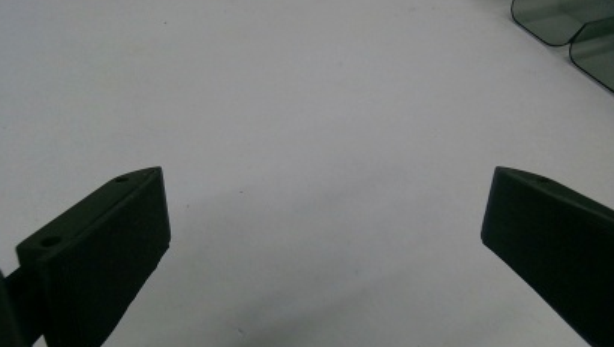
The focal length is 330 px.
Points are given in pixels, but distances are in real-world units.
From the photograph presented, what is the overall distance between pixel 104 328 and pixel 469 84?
0.237 metres

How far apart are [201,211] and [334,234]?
6.2cm

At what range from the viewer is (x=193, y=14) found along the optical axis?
234 mm

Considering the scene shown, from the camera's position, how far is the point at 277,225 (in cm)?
14.8

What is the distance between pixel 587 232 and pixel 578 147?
0.178 meters

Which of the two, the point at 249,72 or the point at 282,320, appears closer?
the point at 282,320

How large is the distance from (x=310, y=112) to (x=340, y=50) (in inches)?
2.65

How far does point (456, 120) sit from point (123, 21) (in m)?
0.230

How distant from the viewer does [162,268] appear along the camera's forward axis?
0.131 meters

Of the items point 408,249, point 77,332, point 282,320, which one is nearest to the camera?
point 77,332

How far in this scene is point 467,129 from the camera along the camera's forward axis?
0.197 m

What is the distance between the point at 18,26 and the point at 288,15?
0.578 feet

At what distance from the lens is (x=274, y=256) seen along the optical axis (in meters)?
0.139

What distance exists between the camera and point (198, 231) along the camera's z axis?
0.142 m

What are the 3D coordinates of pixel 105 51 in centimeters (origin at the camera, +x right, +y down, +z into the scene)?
(-12.6, -7.6, 20.1)

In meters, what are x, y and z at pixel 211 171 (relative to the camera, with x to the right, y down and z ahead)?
(-0.047, -0.001, 0.160)

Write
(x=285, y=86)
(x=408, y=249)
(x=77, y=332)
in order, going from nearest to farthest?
1. (x=77, y=332)
2. (x=408, y=249)
3. (x=285, y=86)

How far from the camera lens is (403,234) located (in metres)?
0.152

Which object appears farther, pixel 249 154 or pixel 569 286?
pixel 249 154

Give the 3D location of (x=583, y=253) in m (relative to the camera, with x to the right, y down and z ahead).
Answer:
(0.055, 0.016, 0.064)

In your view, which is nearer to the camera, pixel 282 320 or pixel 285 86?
pixel 282 320

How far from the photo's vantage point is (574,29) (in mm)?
278

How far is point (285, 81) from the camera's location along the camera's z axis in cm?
20.3
